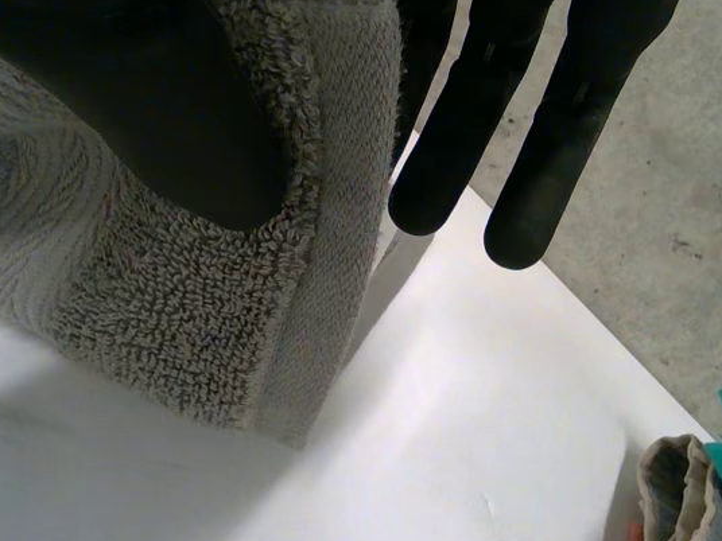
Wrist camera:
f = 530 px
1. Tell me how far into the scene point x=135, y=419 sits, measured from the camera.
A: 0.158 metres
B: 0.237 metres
A
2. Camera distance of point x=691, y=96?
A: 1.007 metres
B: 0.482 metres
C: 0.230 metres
B
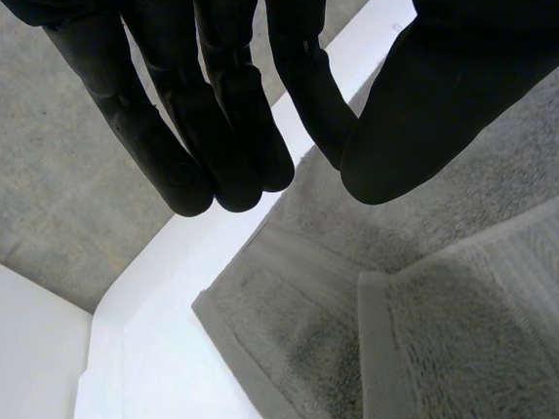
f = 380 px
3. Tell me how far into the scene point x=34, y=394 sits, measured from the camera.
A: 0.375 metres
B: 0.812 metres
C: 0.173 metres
A
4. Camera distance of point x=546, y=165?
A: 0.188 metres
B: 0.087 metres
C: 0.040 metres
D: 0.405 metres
A
